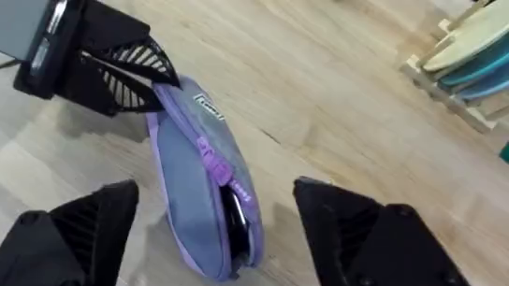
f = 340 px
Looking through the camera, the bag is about 31 cm away.
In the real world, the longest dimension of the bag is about 18 cm.
